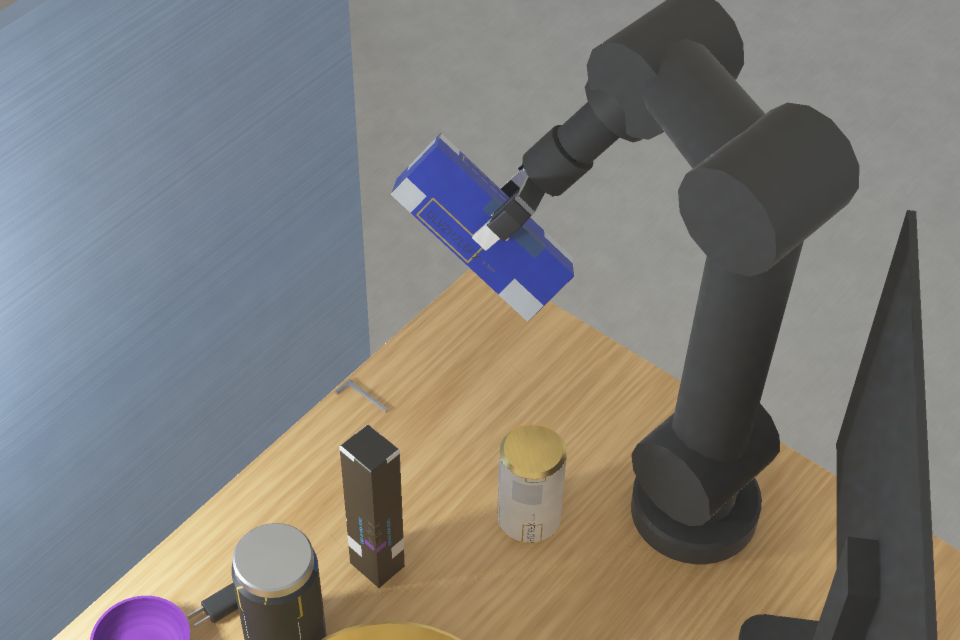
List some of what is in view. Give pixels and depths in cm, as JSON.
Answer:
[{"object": "box", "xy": [465, 210], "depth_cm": 161.5}]

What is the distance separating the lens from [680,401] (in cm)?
152.3

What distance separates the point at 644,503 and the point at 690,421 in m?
0.160

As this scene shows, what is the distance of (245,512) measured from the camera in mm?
1672

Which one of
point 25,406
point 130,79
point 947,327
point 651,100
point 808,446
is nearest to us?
point 651,100

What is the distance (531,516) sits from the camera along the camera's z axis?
1610 mm

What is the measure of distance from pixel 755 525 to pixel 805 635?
0.124m

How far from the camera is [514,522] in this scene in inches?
64.02

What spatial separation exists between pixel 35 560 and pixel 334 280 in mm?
512

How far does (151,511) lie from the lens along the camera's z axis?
78.85 inches

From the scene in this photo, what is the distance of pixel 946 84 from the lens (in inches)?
122.97

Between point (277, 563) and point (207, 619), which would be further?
point (207, 619)

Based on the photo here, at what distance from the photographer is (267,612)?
4.789 feet

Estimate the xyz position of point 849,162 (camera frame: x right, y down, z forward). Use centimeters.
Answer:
(29.7, -12.6, 129.4)

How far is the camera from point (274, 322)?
201.1 cm

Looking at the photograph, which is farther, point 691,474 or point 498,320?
point 498,320

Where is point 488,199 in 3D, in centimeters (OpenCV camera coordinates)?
(0.9, -12.0, 161.1)

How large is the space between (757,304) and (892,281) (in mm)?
136
